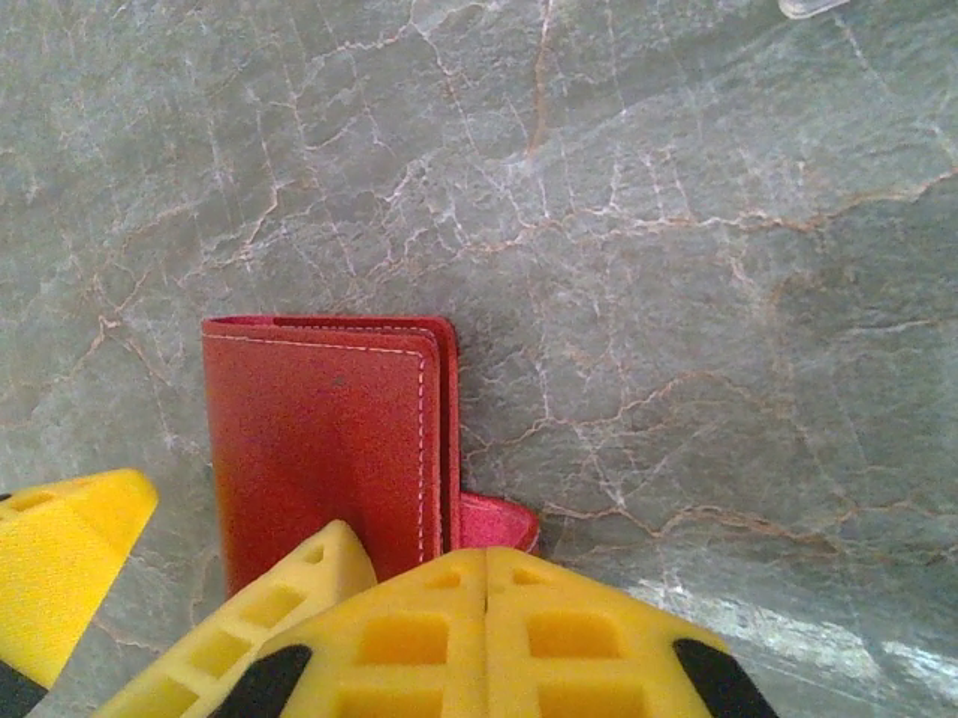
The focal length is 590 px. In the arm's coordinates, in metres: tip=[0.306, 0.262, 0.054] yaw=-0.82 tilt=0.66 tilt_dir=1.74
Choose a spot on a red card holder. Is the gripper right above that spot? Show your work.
Red card holder: pixel (334, 410)
Spot straight below the gripper: (579, 505)
Offset right in the image: about -0.049 m
Offset up in the image: about 0.019 m
Image right, in the arm's axes = (cos(yaw), sin(yaw)) = (cos(-0.82), sin(-0.82)) = (0.682, -0.731)
Image up, in the arm's axes = (-sin(yaw), cos(yaw)) = (0.731, 0.682)
Move = offset right * image right + offset up * image up = -0.049 * (0.682, -0.731) + 0.019 * (0.731, 0.682) = (-0.020, 0.049) m
New position = tip + move = (0.306, 0.262) + (-0.020, 0.049) = (0.286, 0.311) m
Distance to move = sqrt((-0.020)^2 + 0.049^2) = 0.053 m
Lined up (within 0.02 m)? 0.053 >= 0.02, so no
